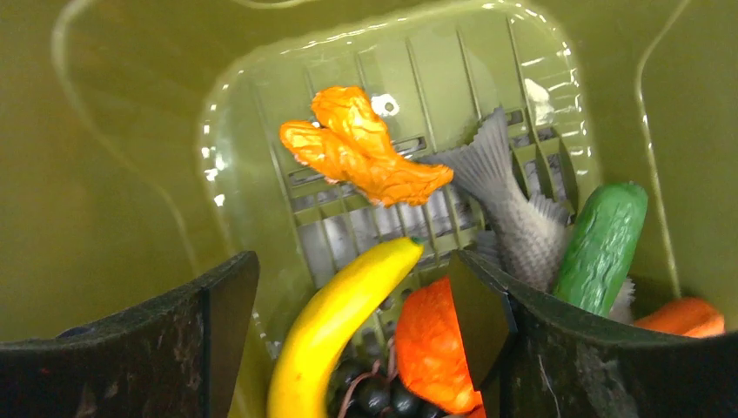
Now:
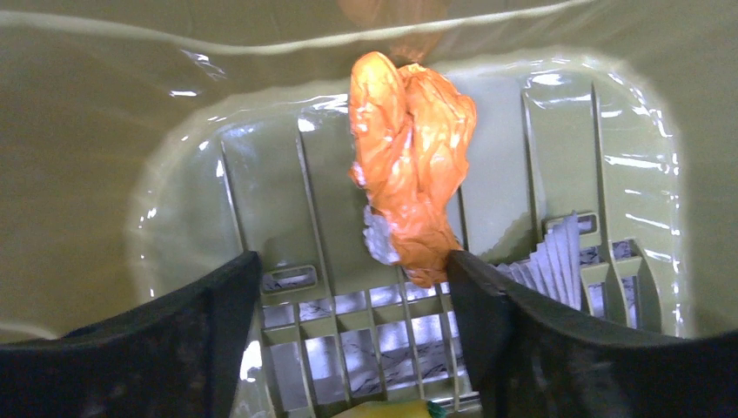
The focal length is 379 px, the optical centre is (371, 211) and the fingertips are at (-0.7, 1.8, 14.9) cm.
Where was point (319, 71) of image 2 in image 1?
[315, 23]
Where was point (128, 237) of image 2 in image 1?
[197, 154]
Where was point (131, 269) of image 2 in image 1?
[202, 177]
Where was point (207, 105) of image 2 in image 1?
[242, 55]
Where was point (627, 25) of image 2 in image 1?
out of view
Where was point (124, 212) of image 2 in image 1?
[193, 134]
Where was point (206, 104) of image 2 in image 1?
[241, 54]
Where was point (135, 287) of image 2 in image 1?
[205, 189]
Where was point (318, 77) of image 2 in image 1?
[313, 29]
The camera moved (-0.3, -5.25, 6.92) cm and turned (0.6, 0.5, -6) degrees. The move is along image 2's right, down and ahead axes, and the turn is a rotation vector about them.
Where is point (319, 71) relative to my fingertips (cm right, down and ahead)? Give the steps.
In image 1: (315, 23)
Lens distortion: small
With the camera's turn undone = (315, 23) rotated by (-0.6, -0.5, 6) degrees = (332, 23)
Shift in y = 23 - 71 = -48 px
Pixels from centre = 23 - 211 = -188 px
Depth = (focal length · move down - pixels from centre · move ahead) / shift = (379 · (-5.25) - (-188) · 6.92) / (-48) = (-1989.75 - (-1300.96)) / (-48) = -688.79 / (-48) = 14.3 cm
Right of the camera = (x - centre x) · depth / focal length = (319 - 371) · 14.3 / 379 = -2.0 cm
Down from the camera = (y - centre y) · depth / focal length = (71 - 211) · 14.3 / 379 = -5.3 cm
Offset = (right, down, depth) - fingertips = (-2.0, -5.3, 14.3) - (-0.7, 1.8, 14.9) = (-1.3, -7.1, -0.6) cm
Between the fingers? no
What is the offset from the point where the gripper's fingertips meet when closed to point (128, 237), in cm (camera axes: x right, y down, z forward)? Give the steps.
In image 1: (197, 154)
Lens distortion: small
With the camera's turn undone = (197, 154) rotated by (-0.6, -0.5, 6) degrees = (200, 140)
Shift in y = 140 - 237 = -97 px
Pixels from centre = 140 - 211 = -71 px
Depth = (focal length · move down - pixels from centre · move ahead) / shift = (379 · (-5.25) - (-71) · 6.92) / (-97) = (-1989.75 - (-491.32)) / (-97) = -1498.43 / (-97) = 15.4 cm
Right of the camera ≈ -10.0 cm
Down from the camera ≈ 1.1 cm
Offset = (right, down, depth) - fingertips = (-10.0, 1.1, 15.4) - (-0.7, 1.8, 14.9) = (-9.3, -0.7, 0.5) cm
Between the fingers? no
